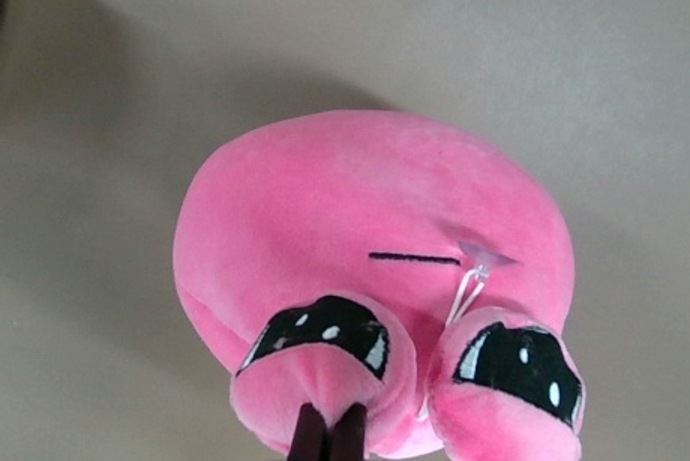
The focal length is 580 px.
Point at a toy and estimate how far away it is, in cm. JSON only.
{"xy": [369, 259], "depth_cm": 21.1}
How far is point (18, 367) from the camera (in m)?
0.534
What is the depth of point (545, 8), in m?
0.416
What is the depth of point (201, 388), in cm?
52.6
